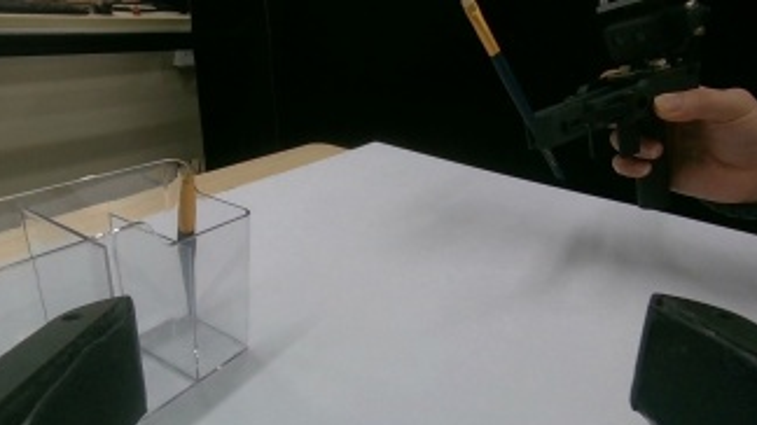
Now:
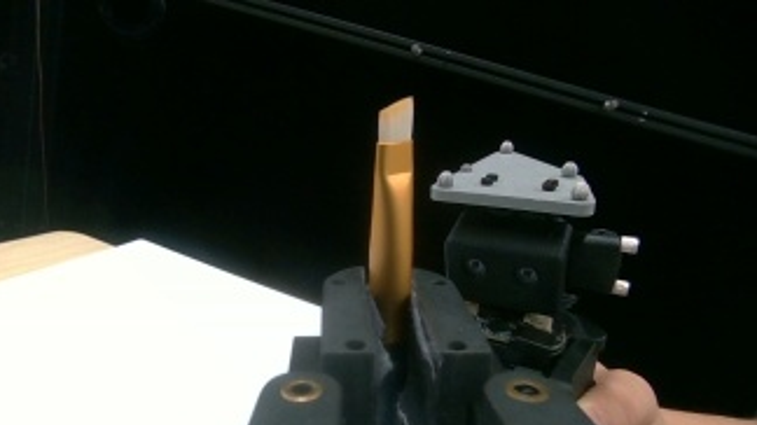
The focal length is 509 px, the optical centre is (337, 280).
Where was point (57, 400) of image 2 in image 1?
[350, 228]
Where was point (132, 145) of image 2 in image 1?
[343, 82]
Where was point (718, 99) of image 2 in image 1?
out of view
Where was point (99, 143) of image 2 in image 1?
[316, 85]
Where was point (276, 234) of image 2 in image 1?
[479, 148]
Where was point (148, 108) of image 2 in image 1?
[355, 45]
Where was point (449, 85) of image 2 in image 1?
out of view
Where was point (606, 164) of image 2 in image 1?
out of view
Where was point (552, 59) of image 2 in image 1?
out of view
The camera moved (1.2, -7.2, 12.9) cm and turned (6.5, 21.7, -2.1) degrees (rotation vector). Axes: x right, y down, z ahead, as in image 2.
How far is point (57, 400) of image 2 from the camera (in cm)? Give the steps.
Match in image 1: (350, 228)
Lens distortion: small
Without the rotation = (350, 228) rotated by (-6.5, -21.7, 2.1) degrees = (151, 282)
Shift in y = 282 - 400 = -118 px
Pixels from centre = 282 - 280 = 2 px
Depth = (focal length * move down - pixels from centre * move ahead) / shift = (509 * (-7.2) - 2 * 12.9) / (-118) = (-3664.8 - 25.8) / (-118) = -3690.6 / (-118) = 31.3 cm
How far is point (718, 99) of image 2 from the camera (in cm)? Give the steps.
Match in image 1: out of view, so can't triangulate
Estimated depth ≈ 96.0 cm
